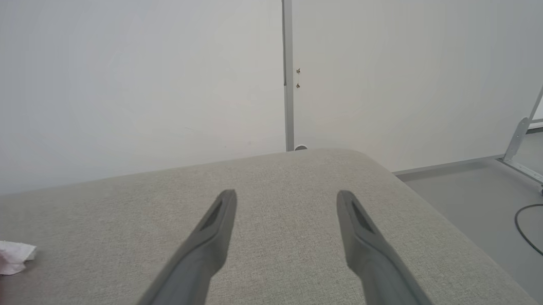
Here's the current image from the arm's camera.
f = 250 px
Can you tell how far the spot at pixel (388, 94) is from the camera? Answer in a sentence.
The spot at pixel (388, 94) lies at roughly 73.3 cm from the camera.
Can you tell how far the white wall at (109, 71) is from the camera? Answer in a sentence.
The white wall at (109, 71) lies at roughly 52.1 cm from the camera.
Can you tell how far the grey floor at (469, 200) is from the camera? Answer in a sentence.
The grey floor at (469, 200) lies at roughly 87.4 cm from the camera.
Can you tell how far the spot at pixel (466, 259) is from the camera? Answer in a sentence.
The spot at pixel (466, 259) lies at roughly 27.2 cm from the camera.
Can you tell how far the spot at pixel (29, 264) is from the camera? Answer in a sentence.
The spot at pixel (29, 264) lies at roughly 27.5 cm from the camera.
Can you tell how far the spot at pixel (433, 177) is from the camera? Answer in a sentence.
The spot at pixel (433, 177) lies at roughly 101.2 cm from the camera.
